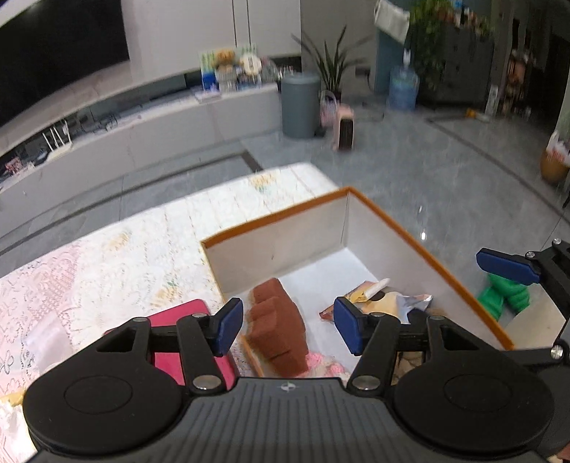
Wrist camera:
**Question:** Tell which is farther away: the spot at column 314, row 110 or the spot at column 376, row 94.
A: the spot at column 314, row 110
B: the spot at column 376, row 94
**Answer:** B

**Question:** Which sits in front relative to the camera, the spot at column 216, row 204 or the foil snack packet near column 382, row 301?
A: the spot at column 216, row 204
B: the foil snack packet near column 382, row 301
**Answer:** B

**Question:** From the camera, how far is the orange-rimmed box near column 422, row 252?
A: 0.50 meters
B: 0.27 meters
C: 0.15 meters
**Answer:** B

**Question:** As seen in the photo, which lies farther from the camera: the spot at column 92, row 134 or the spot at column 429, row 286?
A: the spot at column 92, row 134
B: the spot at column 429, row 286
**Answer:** A

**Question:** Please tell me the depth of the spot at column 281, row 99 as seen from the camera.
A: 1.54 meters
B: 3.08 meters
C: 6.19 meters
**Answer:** A

